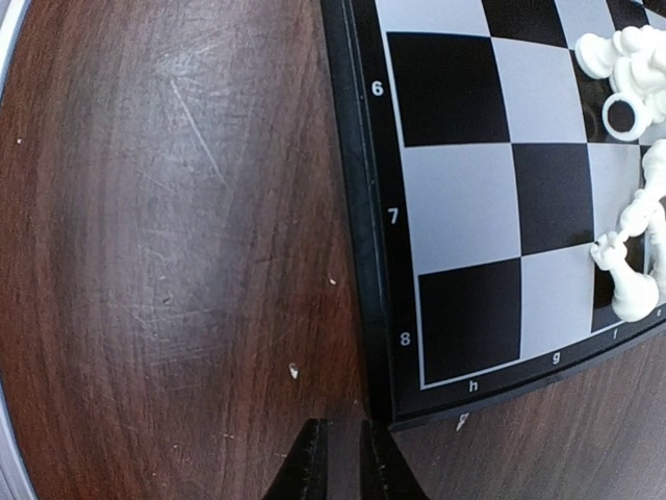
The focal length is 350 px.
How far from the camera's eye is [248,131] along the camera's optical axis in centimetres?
9.2

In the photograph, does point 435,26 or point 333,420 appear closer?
point 435,26

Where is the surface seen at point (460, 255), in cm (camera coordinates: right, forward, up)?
(3.3, 9.1, -0.2)

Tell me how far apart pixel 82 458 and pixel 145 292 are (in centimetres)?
8.2

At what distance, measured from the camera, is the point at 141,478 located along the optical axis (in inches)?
3.91

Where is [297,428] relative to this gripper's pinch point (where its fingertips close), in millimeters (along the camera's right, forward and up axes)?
(-15, 12, -4)

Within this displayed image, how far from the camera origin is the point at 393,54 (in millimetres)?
83

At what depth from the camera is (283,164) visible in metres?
0.094

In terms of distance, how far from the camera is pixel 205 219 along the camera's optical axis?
0.093 metres

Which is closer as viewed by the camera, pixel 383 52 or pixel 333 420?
pixel 383 52

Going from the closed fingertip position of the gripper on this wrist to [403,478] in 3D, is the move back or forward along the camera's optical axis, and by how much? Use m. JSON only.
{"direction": "back", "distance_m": 0.029}

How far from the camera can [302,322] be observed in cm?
10.0

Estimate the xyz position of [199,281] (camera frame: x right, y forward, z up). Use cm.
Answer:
(-4.0, 9.5, -1.0)

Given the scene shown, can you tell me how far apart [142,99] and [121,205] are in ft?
0.105

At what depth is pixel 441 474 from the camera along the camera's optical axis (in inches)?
4.51

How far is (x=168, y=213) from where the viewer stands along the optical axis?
92 mm

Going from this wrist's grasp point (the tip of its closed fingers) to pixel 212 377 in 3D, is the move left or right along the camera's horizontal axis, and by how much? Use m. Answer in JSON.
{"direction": "left", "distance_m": 0.040}

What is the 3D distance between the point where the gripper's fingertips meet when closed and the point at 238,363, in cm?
3.8

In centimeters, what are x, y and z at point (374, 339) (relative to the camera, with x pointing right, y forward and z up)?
(1.0, 9.7, -2.6)

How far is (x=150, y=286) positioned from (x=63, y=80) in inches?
2.94

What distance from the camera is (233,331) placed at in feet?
0.321

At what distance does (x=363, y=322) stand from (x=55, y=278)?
0.325 ft

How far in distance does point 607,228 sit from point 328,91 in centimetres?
9.9

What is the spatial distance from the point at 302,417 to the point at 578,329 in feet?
0.315
